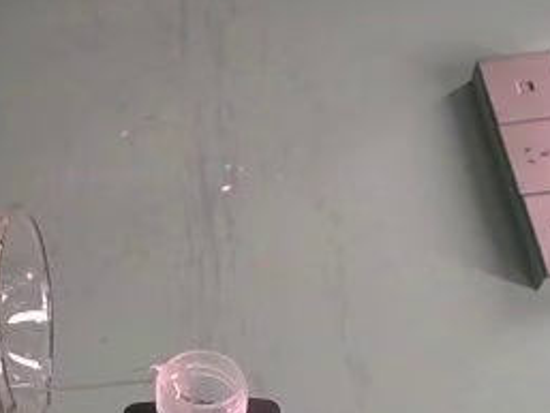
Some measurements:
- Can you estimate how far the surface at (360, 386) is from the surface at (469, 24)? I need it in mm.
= 441
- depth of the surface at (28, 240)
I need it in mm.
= 174
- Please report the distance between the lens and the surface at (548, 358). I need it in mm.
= 814
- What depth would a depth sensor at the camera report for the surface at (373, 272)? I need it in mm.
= 846
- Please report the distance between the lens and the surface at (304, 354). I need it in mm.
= 807
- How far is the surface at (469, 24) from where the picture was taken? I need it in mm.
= 985
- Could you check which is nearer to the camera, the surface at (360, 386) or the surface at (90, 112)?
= surface at (360, 386)
